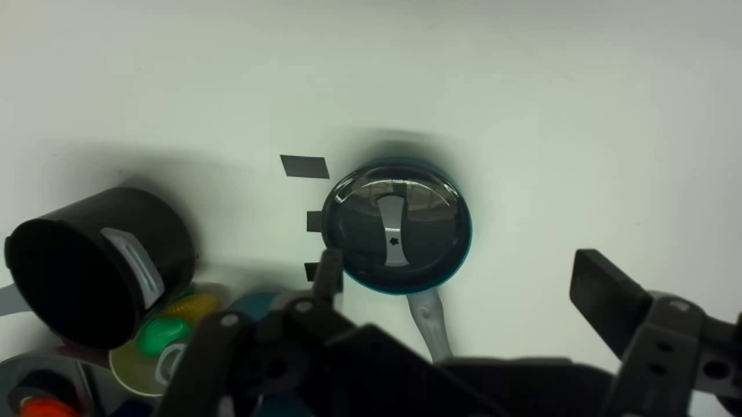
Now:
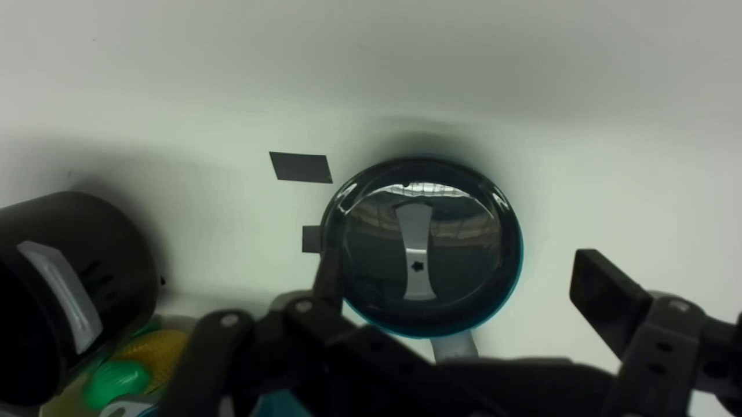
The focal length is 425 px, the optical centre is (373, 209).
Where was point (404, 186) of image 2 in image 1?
[385, 182]
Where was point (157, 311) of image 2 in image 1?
[194, 279]
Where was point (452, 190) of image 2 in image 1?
[419, 185]
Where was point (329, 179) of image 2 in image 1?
[327, 176]
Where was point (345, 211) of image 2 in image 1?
[341, 200]
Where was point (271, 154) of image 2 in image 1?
[281, 156]
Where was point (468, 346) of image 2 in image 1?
[435, 300]
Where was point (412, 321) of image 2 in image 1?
[392, 282]
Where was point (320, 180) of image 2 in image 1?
[320, 176]
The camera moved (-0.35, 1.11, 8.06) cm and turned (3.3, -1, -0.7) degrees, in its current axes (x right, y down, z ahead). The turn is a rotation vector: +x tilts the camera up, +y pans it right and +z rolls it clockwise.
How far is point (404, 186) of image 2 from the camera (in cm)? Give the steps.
Match in image 1: (385, 182)
Lens distortion: small
With the camera's turn undone = (385, 182) rotated by (-3.3, 1, 0.7) degrees = (393, 207)
Disparity in y = 207 - 186 = 21 px
Pixels from centre = 207 - 209 = -2 px
Depth = (focal length * move down - pixels from centre * move ahead) / disparity = (425 * 1.11 - (-2) * 8.06) / 21 = (471.75 - (-16.12)) / 21 = 487.87 / 21 = 23.2 cm
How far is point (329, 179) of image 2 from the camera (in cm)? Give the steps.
Match in image 1: (327, 176)
Lens distortion: small
With the camera's turn undone = (327, 176) rotated by (-3.3, 1, 0.7) degrees = (335, 200)
Disparity in y = 200 - 179 = 21 px
Pixels from centre = 200 - 209 = -9 px
Depth = (focal length * move down - pixels from centre * move ahead) / disparity = (425 * 1.11 - (-9) * 8.06) / 21 = (471.75 - (-72.54)) / 21 = 544.29 / 21 = 25.9 cm
